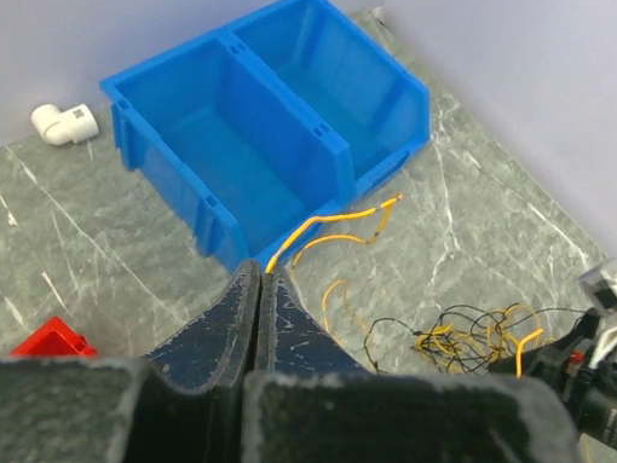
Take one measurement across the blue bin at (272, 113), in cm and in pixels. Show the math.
True size ~ 23.9 cm
Edge pixels: (212, 32), (333, 213)
Size in the image = sqrt((333 - 212)**2 + (213 - 32)**2) = 218 px
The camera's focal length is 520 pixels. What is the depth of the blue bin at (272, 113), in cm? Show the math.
Distance = focal length * true size / size in the image = 520 * 23.9 / 218 = 57.0 cm
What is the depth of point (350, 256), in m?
0.61
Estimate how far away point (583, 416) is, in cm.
38.5
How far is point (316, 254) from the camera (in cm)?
60.0
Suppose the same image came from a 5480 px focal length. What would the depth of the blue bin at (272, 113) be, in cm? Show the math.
Distance = focal length * true size / size in the image = 5480 * 23.9 / 218 = 600.8 cm
